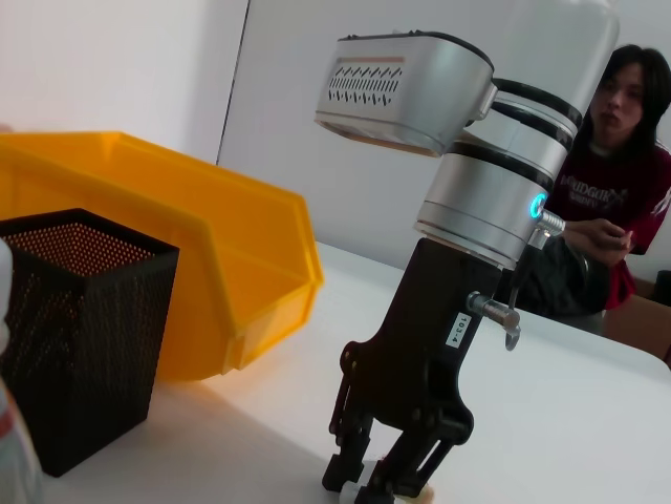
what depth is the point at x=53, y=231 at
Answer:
0.357 meters
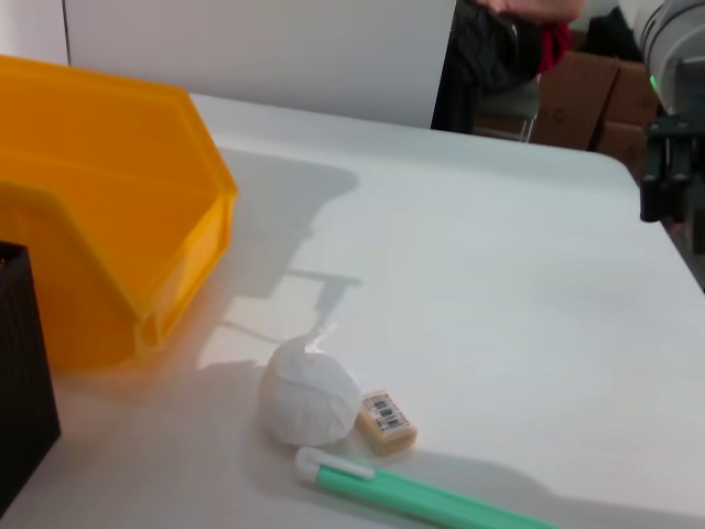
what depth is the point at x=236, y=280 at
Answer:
0.447 meters
